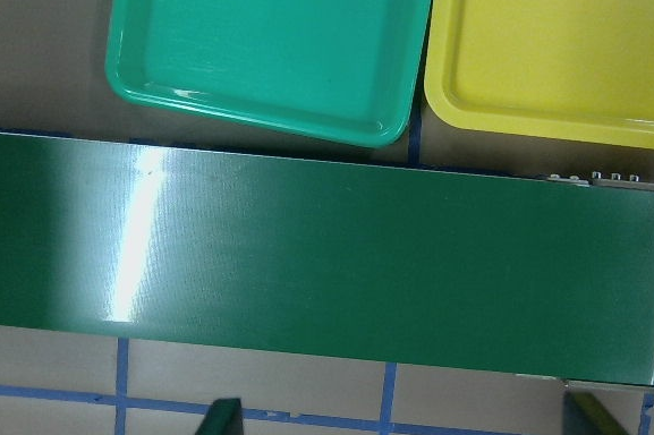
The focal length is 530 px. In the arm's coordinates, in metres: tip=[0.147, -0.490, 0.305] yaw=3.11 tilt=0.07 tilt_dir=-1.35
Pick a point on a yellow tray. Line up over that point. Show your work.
Yellow tray: pixel (570, 42)
Going straight down, the gripper lands at: (382, 279)
Error right in the picture ≈ 0.161 m
Error up in the picture ≈ 0.188 m
Picture right, in the arm's axes = (cos(yaw), sin(yaw)) = (cos(3.11), sin(3.11)) = (-1.000, 0.032)
Picture up, in the arm's axes = (-sin(yaw), cos(yaw)) = (-0.032, -1.000)
Move = error right × picture right + error up × picture up = 0.161 × (-1.000, 0.032) + 0.188 × (-0.032, -1.000) = (-0.167, -0.183) m
Goal = tip + move = (0.147, -0.490) + (-0.167, -0.183) = (-0.020, -0.673) m
Length of the move = √((-0.167)² + (-0.183)²) = 0.248 m
Lined up before the move (within 0.02 m)? 0.248 ≥ 0.02, so no
